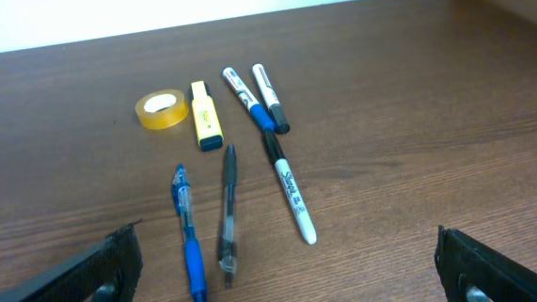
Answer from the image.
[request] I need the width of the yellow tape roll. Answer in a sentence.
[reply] The yellow tape roll is roughly 54 millimetres across.
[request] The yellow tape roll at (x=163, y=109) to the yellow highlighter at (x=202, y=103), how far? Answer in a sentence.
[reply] A straight line from the yellow tape roll at (x=163, y=109) to the yellow highlighter at (x=202, y=103) would be 49 millimetres long.
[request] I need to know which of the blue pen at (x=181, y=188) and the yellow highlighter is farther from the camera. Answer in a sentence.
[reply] As for the blue pen at (x=181, y=188) and the yellow highlighter, the farther away is the yellow highlighter.
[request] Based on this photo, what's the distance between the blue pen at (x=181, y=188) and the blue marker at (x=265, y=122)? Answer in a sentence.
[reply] The real-world distance between the blue pen at (x=181, y=188) and the blue marker at (x=265, y=122) is approximately 110 millimetres.
